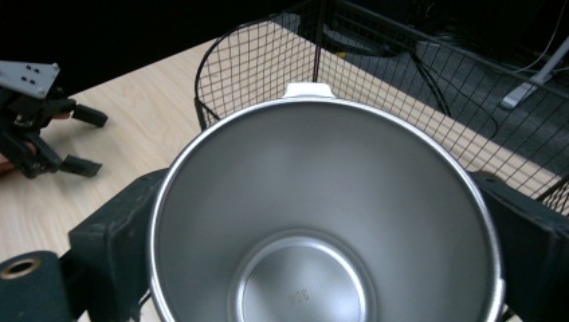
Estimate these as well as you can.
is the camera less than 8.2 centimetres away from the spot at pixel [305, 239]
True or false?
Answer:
False.
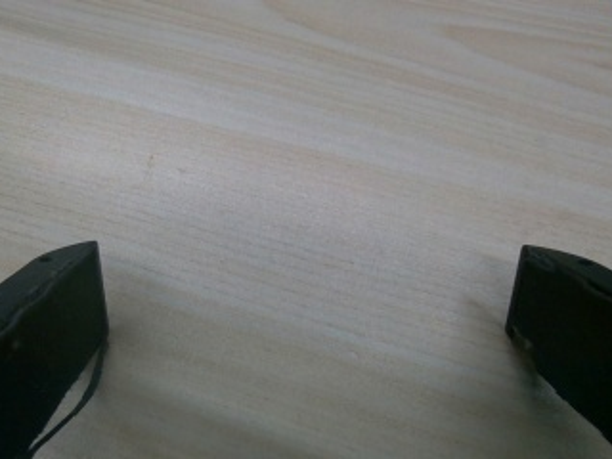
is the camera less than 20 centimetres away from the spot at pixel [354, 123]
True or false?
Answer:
True.
